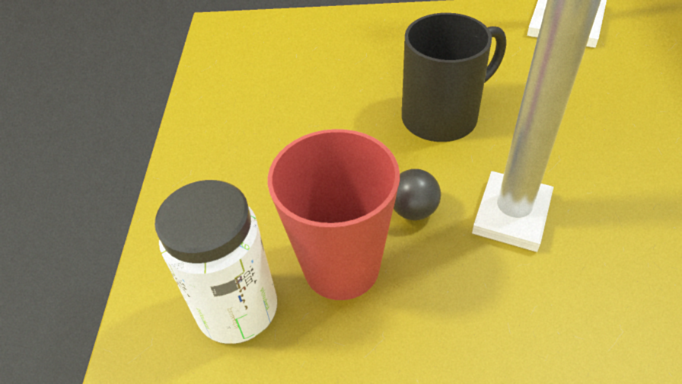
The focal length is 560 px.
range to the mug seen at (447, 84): 482 mm
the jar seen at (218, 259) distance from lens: 331 mm
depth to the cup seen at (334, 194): 432 mm
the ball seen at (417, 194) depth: 444 mm
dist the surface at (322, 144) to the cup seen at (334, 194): 50 mm
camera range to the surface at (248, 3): 2036 mm
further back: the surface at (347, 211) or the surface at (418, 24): the surface at (418, 24)
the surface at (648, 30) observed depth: 634 mm
